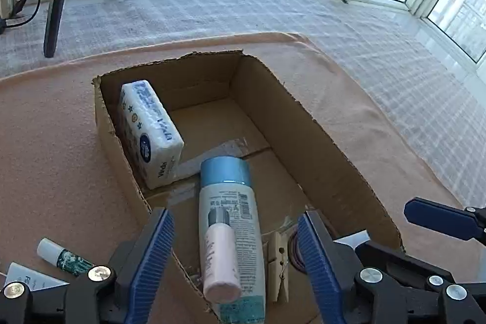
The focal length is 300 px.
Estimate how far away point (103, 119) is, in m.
0.220
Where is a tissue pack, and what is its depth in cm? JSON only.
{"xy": [149, 138], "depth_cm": 21.4}
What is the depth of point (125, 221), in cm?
22.8
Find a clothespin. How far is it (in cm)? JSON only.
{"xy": [278, 265], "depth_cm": 22.1}
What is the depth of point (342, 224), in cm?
27.1
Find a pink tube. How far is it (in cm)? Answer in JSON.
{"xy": [219, 260], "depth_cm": 18.5}
